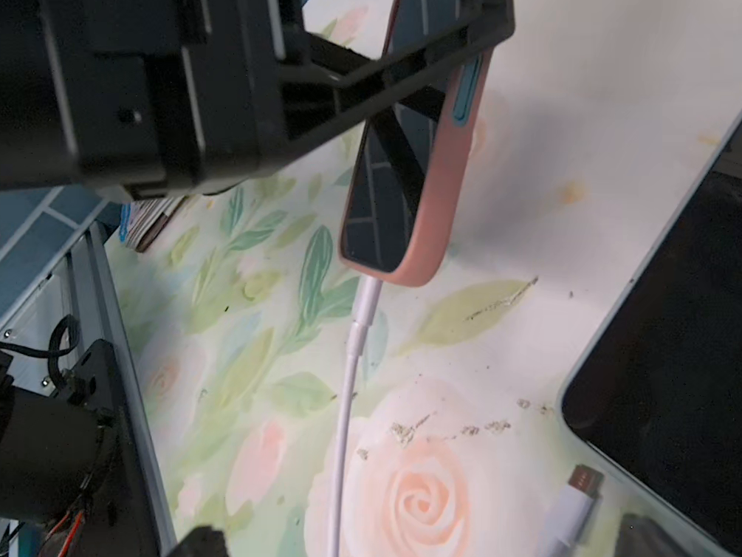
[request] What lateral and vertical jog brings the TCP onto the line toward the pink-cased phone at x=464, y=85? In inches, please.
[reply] 0.6 right / 2.5 up
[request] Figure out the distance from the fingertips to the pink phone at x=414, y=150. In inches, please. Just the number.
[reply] 4.3
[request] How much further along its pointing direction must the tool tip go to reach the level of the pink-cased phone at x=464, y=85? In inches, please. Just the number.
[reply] 3.7
